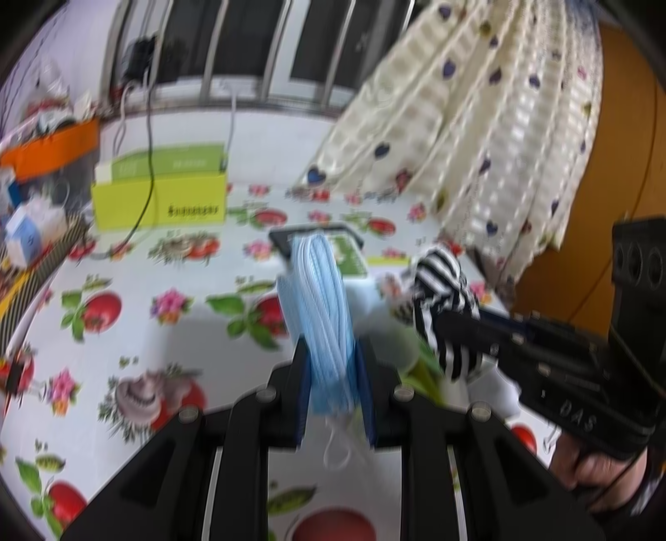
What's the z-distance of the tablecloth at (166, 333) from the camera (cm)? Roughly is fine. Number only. 24
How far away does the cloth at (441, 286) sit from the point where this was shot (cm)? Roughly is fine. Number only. 14
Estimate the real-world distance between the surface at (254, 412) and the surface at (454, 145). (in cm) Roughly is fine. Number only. 77
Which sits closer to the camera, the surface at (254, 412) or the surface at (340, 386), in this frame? surface at (254, 412)
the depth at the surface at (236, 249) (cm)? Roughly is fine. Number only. 38
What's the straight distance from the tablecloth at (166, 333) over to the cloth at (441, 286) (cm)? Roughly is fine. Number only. 27
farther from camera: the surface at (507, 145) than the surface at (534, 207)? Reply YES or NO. NO.
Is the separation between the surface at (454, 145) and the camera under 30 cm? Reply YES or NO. NO.
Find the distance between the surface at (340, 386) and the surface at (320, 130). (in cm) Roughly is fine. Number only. 58
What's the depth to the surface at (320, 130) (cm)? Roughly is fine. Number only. 53
